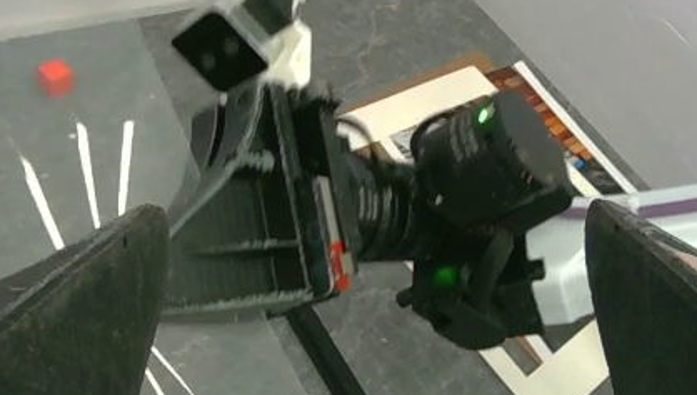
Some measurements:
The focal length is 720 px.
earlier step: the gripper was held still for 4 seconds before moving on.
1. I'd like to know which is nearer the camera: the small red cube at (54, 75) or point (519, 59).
The small red cube at (54, 75).
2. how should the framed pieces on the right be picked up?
gently, by the edges
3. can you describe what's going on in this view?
a black robot arm with glowing green lights and a small camera-like part on it fills the middle of the view, framed by two dark gripper fingers at the sides. below it is a grey surface with white strips on the left, and some framed, picture-like pieces lie on the right.
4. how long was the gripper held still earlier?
it was held still for 4 seconds.
